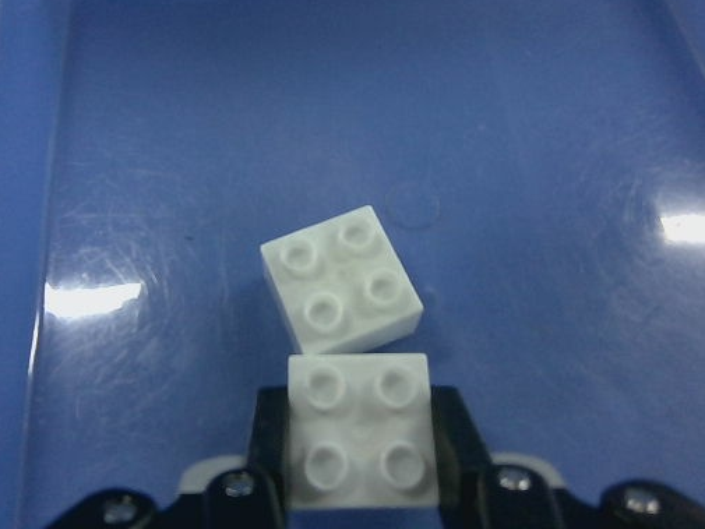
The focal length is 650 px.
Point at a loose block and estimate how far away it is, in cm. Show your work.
Location: (341, 279)
Edges: (283, 311), (400, 262)
Span in pixels = √((400 - 283)² + (311 - 262)²) = 127 px
Real span ≈ 3.2 cm
Depth = focal length × real span / span in pixels = 650 × 3.2 / 127 = 16.4 cm
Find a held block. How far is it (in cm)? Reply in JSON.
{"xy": [359, 431], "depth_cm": 14.3}
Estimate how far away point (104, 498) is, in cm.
10.5
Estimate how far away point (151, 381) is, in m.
0.17
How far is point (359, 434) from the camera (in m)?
0.14
